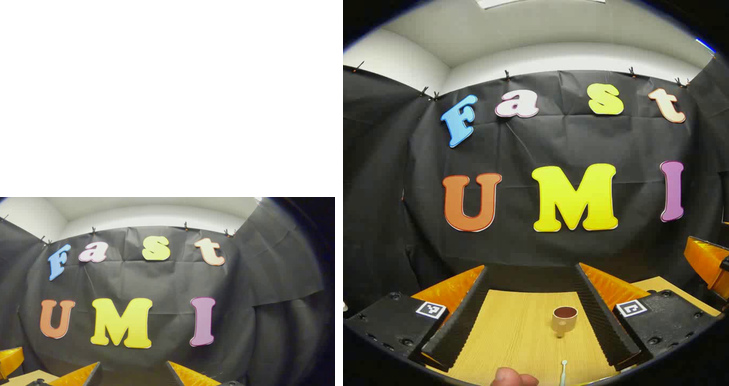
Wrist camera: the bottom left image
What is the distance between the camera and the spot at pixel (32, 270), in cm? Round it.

64 centimetres

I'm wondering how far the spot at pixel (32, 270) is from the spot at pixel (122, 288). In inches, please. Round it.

37 inches

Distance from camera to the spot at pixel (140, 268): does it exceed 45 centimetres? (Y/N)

Y

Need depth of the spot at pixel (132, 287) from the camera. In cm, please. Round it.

80 centimetres

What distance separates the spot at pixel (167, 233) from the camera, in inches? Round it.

47 inches

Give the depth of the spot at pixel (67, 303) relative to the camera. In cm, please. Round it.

66 centimetres

